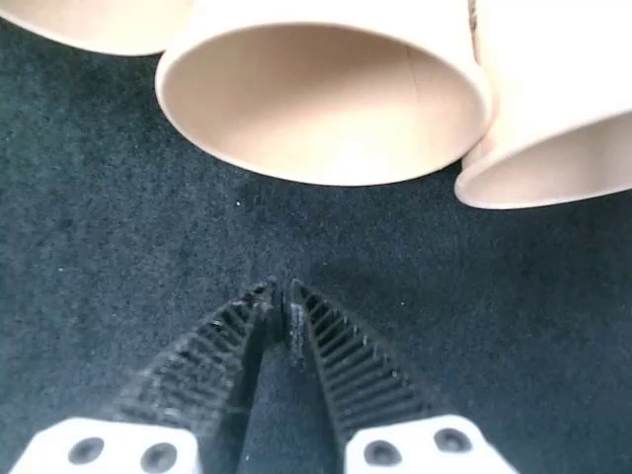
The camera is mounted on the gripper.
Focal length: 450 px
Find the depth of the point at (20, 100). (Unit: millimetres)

147

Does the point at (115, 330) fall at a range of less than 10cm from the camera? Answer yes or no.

No

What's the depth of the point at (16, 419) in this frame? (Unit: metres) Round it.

0.13

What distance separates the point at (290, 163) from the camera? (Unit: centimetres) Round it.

14

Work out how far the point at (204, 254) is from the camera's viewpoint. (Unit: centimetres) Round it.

14

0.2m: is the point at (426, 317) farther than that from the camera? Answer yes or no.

No

